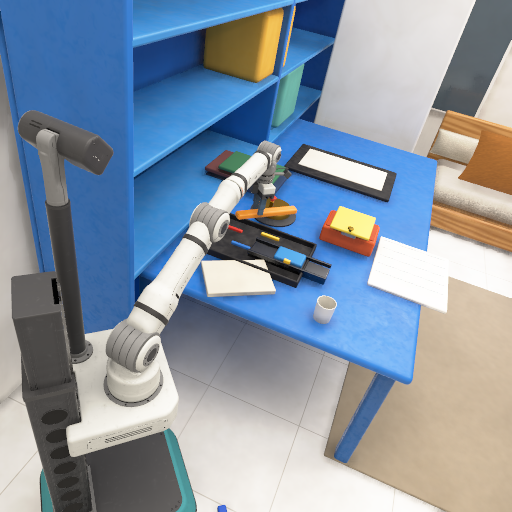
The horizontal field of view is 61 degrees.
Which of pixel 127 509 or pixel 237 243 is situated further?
pixel 237 243

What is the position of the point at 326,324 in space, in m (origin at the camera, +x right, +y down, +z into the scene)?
(0.273, 0.266, 1.694)

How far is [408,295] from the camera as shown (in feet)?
6.192

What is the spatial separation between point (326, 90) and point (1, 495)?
3.249 m

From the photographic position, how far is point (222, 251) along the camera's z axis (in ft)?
6.341

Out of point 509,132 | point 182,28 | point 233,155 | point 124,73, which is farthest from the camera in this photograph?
point 509,132

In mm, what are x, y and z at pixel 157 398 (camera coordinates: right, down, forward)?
(-276, 400, 1225)

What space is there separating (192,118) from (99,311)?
2.963 feet

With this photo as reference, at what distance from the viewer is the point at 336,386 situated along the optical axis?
2.398m

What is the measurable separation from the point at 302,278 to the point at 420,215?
1.030 meters

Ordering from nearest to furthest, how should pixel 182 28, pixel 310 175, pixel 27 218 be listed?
pixel 182 28 → pixel 27 218 → pixel 310 175

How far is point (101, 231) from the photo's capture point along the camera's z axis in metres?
1.575

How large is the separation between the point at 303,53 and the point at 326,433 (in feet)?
8.229

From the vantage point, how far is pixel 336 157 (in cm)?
287.2

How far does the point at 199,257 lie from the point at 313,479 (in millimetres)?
1319

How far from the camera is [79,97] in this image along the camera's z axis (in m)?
1.299

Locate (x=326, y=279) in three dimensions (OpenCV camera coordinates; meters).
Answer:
(0.309, 0.103, 1.912)

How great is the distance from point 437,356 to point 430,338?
14.5cm

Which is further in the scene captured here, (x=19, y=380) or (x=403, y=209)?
(x=403, y=209)

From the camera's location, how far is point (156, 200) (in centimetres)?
212.6

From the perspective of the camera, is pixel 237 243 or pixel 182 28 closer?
pixel 182 28

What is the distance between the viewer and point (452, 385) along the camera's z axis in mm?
2517

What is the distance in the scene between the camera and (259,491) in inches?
74.50
